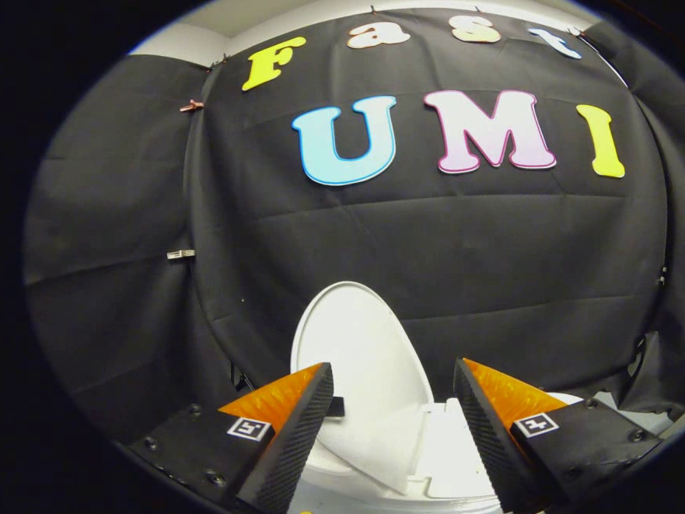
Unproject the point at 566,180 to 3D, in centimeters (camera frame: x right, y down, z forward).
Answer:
(65.0, -28.3, 51.1)

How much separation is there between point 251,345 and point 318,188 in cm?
73.0

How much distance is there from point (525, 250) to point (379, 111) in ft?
2.169

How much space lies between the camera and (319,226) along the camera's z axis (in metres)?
0.775

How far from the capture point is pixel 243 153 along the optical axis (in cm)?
81.6

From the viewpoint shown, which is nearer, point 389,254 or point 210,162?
point 389,254

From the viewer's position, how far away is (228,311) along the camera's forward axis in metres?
0.914

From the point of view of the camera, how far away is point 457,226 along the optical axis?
65.9 cm

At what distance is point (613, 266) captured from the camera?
1.571ft

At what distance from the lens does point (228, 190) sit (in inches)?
33.62

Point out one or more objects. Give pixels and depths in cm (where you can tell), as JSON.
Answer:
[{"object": "black cloth wall", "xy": [435, 246], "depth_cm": 68.7}, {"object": "white toilet", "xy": [435, 460]}]

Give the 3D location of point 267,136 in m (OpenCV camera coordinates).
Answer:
(-0.287, -0.478, 0.780)

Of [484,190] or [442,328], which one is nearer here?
[484,190]

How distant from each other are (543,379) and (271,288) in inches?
42.77

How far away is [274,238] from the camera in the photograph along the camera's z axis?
82.2cm

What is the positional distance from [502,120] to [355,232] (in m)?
0.605

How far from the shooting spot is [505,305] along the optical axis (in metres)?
0.641
